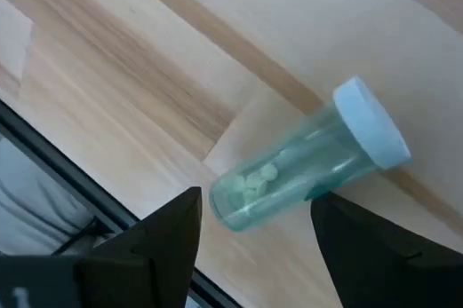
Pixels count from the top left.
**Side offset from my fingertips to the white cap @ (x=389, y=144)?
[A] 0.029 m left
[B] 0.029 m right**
[B]

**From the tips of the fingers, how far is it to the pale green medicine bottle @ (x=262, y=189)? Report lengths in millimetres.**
15 mm

